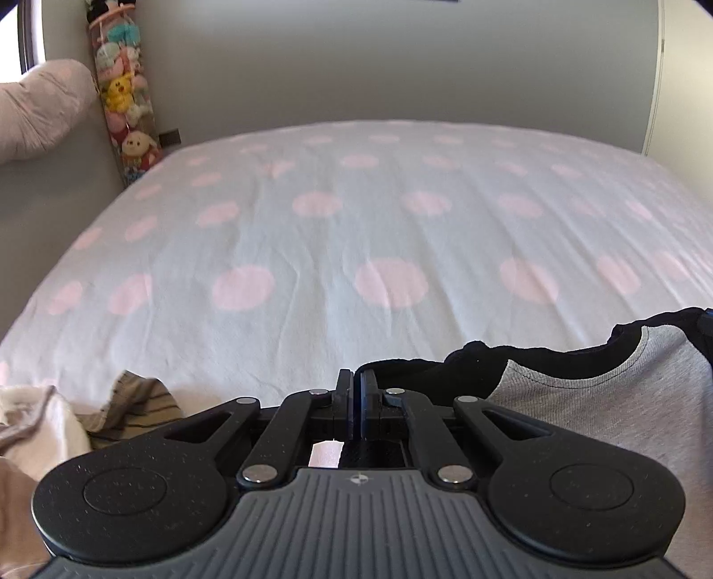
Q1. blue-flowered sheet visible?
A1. No.

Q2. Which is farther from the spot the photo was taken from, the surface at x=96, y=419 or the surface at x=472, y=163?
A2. The surface at x=472, y=163.

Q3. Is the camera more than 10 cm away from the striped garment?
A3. Yes.

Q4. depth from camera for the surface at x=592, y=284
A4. 31.5 cm.

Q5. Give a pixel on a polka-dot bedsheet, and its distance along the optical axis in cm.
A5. x=356, y=232, 38.7 cm

